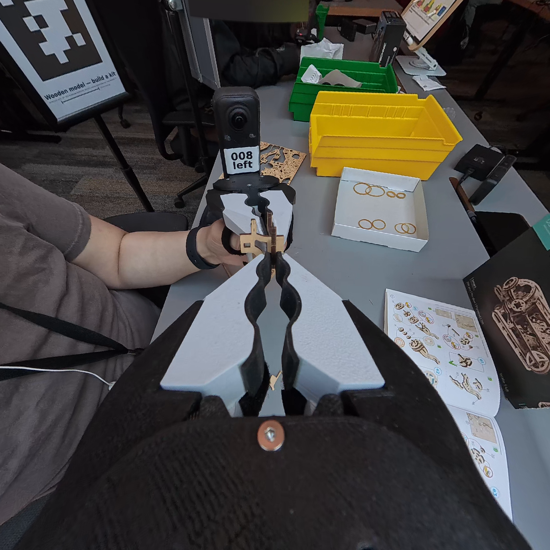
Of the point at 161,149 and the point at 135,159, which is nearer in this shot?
the point at 161,149

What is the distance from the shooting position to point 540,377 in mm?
269

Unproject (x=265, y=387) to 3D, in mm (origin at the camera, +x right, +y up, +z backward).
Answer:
(-13, -152, -311)

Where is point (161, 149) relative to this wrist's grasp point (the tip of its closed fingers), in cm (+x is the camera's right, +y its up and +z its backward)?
(-57.4, 62.6, -102.3)

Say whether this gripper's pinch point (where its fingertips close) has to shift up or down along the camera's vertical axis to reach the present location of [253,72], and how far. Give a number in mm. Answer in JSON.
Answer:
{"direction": "up", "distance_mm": 676}

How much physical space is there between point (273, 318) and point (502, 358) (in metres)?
0.323

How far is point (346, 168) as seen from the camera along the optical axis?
52.4 centimetres

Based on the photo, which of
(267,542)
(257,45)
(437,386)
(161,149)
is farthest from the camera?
(161,149)

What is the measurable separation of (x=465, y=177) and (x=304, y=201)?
0.381 meters

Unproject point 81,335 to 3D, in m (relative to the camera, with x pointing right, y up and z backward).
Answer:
(-0.237, -0.074, -0.283)

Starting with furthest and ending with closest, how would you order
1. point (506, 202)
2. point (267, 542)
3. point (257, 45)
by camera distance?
point (257, 45)
point (506, 202)
point (267, 542)

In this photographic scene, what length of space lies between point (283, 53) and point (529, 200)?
2.821 ft

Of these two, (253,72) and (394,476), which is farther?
(253,72)

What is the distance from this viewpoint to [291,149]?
0.614 m

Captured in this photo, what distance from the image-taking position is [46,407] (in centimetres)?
24.2

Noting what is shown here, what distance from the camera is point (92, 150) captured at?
1.863 meters

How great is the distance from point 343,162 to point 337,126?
18.6 centimetres

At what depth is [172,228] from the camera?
608 millimetres

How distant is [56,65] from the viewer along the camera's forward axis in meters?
0.531

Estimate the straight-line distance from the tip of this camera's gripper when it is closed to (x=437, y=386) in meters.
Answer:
0.311

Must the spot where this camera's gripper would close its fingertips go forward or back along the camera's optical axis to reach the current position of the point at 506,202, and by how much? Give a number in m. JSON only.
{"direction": "forward", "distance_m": 0.362}

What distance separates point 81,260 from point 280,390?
13.32 inches

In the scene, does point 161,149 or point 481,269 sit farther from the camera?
point 161,149

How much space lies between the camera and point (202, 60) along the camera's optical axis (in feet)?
1.957

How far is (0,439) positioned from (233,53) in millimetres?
1042

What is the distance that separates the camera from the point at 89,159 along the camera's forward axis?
179.8cm

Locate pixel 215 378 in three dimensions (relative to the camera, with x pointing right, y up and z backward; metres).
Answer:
(-0.017, -0.030, -0.066)
